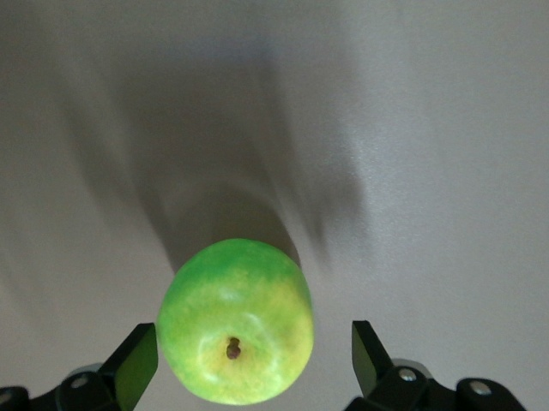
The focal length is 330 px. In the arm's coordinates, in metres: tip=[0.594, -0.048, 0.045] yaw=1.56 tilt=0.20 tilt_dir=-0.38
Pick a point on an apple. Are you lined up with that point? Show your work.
Apple: pixel (235, 334)
Going straight down, the gripper lands at: (254, 327)
Error right in the picture ≈ -0.006 m
Error up in the picture ≈ 0.012 m (as if seen from straight overhead; perspective puts the point's pixel below the landing spot)
Picture right, in the arm's axes = (cos(yaw), sin(yaw)) = (cos(1.56), sin(1.56)) = (0.011, 1.000)
Picture up, in the arm's axes = (-sin(yaw), cos(yaw)) = (-1.000, 0.011)
Move = error right × picture right + error up × picture up = -0.006 × (0.011, 1.000) + 0.012 × (-1.000, 0.011) = (-0.012, -0.006) m
New position = tip + move = (0.594, -0.048) + (-0.012, -0.006) = (0.582, -0.054) m
Distance to move = √((-0.012)² + (-0.006)²) = 0.013 m
Lined up (within 0.02 m)? 0.013 < 0.02, so yes
